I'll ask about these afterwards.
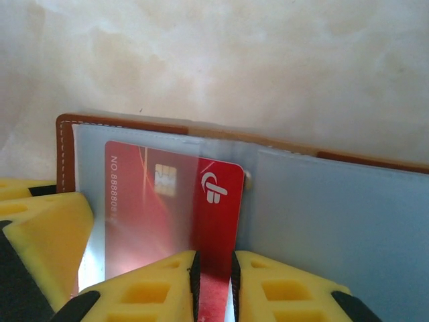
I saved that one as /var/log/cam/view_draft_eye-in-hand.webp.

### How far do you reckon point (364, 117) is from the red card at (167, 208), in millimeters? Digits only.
70

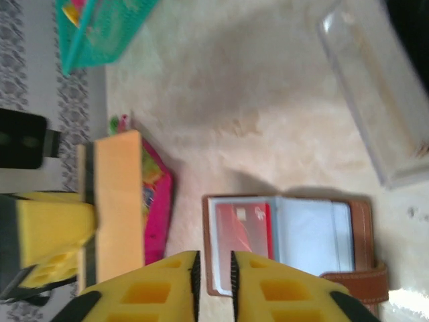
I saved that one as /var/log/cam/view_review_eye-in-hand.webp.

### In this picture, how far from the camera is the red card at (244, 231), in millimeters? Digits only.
251

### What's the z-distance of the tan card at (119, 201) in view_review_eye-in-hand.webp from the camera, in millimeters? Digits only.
131

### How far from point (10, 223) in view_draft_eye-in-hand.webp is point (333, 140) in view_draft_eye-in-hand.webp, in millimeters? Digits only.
96

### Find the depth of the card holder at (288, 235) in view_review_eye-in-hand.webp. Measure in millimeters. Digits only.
228

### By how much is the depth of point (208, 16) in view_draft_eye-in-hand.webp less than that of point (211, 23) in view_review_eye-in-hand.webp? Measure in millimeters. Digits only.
227

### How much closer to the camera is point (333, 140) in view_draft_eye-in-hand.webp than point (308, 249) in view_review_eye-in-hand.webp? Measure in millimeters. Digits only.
133

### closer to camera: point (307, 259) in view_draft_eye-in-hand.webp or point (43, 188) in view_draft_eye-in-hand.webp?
point (307, 259) in view_draft_eye-in-hand.webp

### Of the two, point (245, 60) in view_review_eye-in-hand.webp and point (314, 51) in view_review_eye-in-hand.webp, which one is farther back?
point (245, 60) in view_review_eye-in-hand.webp

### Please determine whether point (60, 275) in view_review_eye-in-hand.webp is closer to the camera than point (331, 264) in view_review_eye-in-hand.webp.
yes

